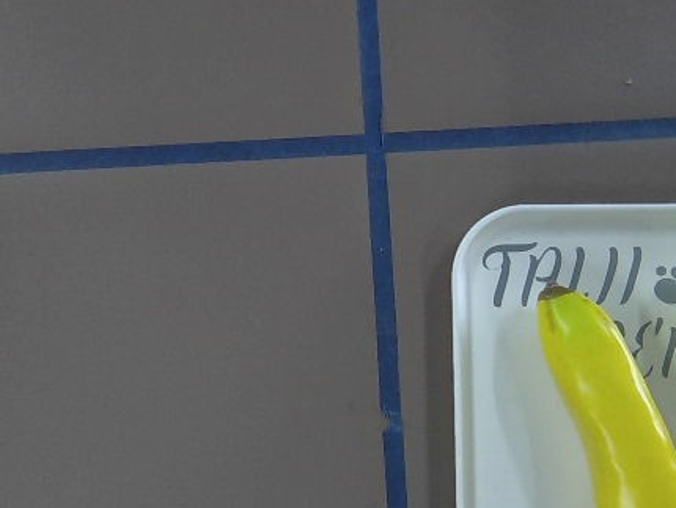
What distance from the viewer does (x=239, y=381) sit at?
35.0 centimetres

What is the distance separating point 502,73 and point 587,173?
0.213ft

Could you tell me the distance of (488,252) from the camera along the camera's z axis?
14.15 inches

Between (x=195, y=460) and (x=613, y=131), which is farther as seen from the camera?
(x=613, y=131)

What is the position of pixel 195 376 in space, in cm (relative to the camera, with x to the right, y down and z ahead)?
(-6.9, 5.9, 35.0)

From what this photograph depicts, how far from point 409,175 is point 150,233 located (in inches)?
5.10

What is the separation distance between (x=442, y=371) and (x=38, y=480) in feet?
0.66

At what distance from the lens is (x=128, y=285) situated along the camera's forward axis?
1.153ft

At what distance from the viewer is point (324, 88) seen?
36.4cm

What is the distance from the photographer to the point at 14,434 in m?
0.34

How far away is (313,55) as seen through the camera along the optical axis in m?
0.36

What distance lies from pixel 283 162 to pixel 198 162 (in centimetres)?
4.1

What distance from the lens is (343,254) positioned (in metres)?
0.36

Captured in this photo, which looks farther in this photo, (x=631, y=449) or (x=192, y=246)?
(x=192, y=246)

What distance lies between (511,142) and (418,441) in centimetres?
15.3

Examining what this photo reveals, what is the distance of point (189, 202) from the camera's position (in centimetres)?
35.6

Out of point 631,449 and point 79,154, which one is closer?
point 631,449

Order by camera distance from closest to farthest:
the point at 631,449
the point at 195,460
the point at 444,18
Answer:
the point at 631,449
the point at 195,460
the point at 444,18

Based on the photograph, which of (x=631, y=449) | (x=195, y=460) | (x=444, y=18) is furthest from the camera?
(x=444, y=18)

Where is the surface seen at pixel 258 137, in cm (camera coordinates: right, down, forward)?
(-3.9, -5.7, 36.0)

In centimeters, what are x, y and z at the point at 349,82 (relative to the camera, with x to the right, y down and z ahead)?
(0.6, -8.4, 36.5)

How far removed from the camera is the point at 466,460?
1.144 feet

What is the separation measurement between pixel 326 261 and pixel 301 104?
78 millimetres
